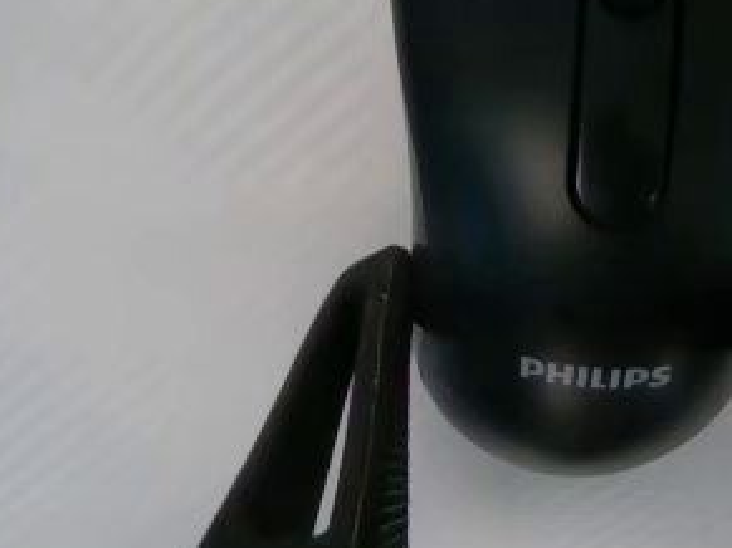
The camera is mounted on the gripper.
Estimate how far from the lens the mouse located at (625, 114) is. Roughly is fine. 9 centimeters.
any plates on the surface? No, none in view.
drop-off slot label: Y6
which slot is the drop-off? Y6
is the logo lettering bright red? No, it's light grey.
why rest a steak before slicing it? Resting helps the meat hold on to its juices when you cut it.
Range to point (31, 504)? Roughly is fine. 20 centimeters.
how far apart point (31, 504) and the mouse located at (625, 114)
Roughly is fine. 17 centimeters.
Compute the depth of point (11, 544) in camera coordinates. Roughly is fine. 21 centimeters.
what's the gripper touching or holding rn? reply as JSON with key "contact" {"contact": "side of the computer mouse"}
